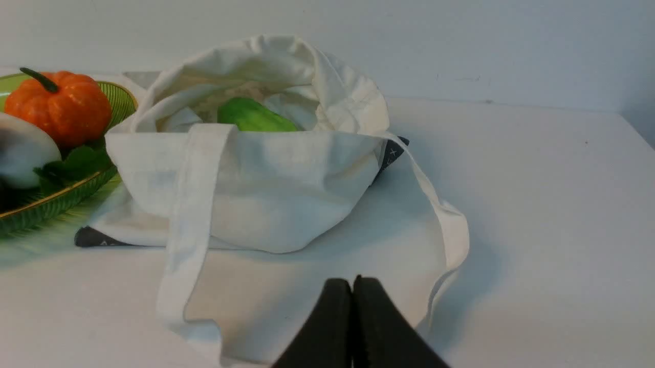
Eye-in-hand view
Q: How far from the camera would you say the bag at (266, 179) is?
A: 30.5 cm
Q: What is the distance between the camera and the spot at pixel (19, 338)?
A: 25.7 cm
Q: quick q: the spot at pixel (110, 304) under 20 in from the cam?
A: Yep
